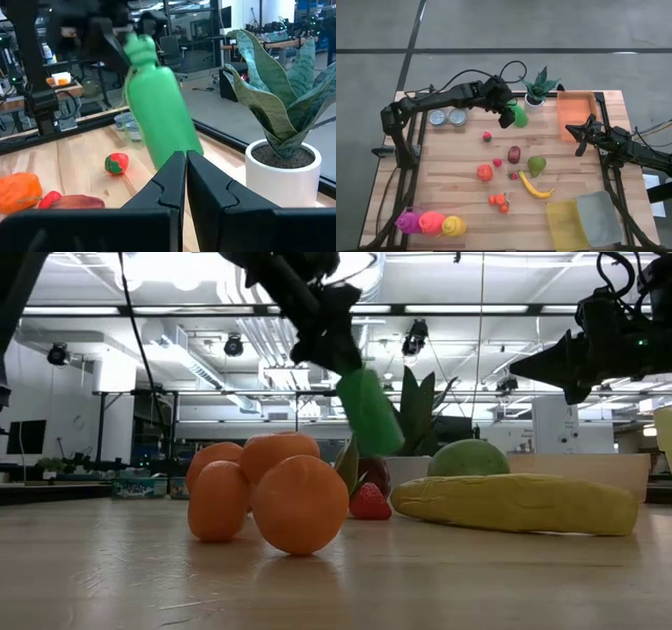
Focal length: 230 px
farther from camera: the bottle at <157, 115> or the surface at <188, 16>?
A) the surface at <188, 16> B) the bottle at <157, 115>
Answer: A)
Is the surface at <212, 24> nearer the camera than the surface at <316, 142>, or is it the reverse?
A) the surface at <212, 24> B) the surface at <316, 142>
Answer: B)
From where this photo was taken, how far away is the surface at <313, 64>?
A) 7.1 inches B) 16.5 inches C) 25.2 inches D) 10.8 inches
Answer: D)
What's the 3D distance the surface at <137, 43> to the bottle at <157, 115>?
A) 11.4 inches B) 2.2 inches C) 6.6 inches D) 3.8 inches
Answer: D)
Depth of the surface at <44, 95> from the viewer?
A) 25.1 inches B) 12.8 inches C) 48.9 inches D) 95.5 inches
Answer: A)
What's the distance to the surface at <281, 85> from the camera position?
A) 10.1 inches B) 21.9 inches
Answer: A)
Using depth, how far is the surface at <316, 142> from the surface at <44, 95>?
A) 219.7 inches B) 142.2 inches C) 92.0 inches D) 59.5 inches
Answer: C)
Is it more than 20 inches from the camera to the surface at <137, 43>?
A) Yes B) No
Answer: B)
